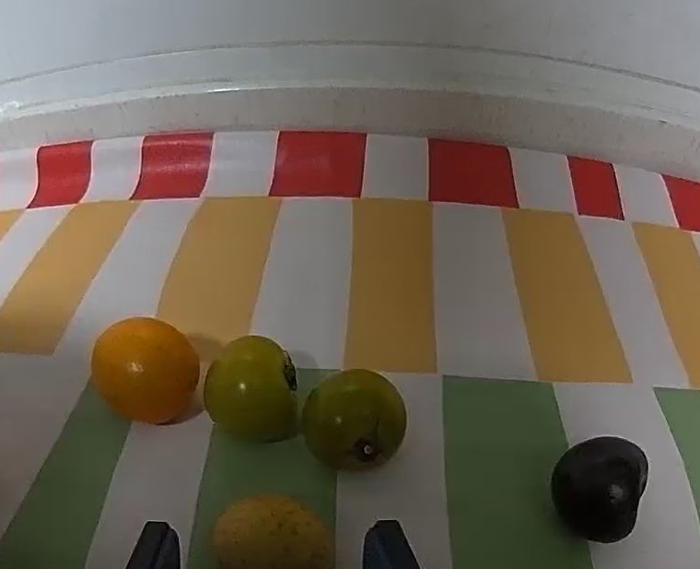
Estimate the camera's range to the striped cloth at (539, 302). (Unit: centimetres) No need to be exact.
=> 21cm.
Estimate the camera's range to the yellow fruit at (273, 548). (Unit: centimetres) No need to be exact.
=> 11cm.
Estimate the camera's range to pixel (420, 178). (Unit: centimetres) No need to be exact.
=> 28cm.
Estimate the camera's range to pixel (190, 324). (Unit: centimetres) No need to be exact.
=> 20cm.
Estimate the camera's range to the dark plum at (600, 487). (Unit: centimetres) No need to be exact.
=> 13cm.
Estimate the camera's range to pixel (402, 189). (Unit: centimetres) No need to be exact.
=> 27cm.
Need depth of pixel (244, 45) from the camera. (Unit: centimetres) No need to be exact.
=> 27cm.
